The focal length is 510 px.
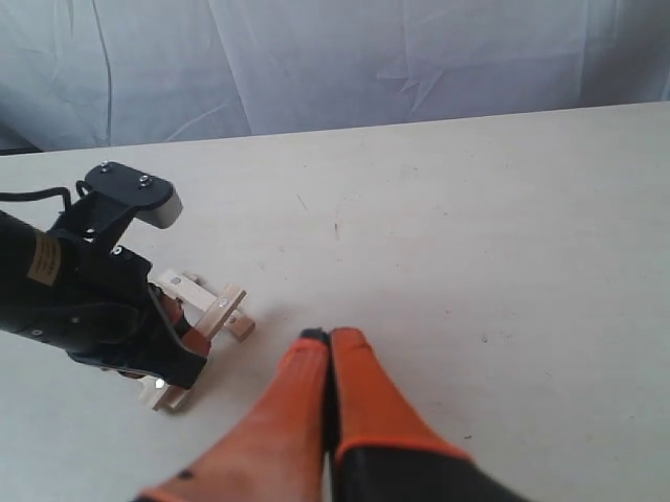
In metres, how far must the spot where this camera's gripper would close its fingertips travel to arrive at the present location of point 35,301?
0.202

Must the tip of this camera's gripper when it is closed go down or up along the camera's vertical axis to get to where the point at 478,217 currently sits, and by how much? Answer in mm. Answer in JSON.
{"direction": "up", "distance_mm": 45}

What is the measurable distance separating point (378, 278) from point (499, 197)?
0.159m

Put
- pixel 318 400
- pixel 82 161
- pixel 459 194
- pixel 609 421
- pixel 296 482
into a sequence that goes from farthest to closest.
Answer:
pixel 82 161
pixel 459 194
pixel 609 421
pixel 318 400
pixel 296 482

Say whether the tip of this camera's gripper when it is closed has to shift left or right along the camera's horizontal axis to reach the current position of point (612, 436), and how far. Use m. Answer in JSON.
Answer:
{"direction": "right", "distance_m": 0.183}

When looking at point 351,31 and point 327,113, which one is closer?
point 351,31

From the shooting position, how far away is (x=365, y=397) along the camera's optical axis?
85 mm

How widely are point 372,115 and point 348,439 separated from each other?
725 mm

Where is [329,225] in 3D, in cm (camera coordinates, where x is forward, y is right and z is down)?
(52.6, -0.5, -0.5)

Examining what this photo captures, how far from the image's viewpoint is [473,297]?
436mm

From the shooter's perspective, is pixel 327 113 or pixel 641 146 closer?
pixel 641 146

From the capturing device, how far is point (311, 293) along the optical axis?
46.3 centimetres

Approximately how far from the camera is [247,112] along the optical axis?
79.0 centimetres

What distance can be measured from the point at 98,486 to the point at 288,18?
1.861 feet

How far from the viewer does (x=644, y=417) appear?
0.346 metres

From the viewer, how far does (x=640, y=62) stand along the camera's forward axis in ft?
2.196

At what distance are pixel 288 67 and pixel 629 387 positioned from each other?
0.569 meters

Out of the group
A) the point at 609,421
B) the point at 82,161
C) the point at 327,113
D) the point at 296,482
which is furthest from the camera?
the point at 327,113

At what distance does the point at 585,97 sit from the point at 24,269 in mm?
704

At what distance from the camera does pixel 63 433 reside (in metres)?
0.396

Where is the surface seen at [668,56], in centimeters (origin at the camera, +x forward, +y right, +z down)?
(66.2, 42.5, -22.0)

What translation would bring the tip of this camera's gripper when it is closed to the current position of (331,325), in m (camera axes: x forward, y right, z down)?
(0.315, -0.002, 0.049)

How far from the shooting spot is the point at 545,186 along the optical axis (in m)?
0.524

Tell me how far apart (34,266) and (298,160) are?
38.8cm

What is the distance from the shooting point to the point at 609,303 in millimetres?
414

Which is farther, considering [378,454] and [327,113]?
[327,113]

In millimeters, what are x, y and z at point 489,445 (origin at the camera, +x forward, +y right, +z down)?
(347, 104, 144)
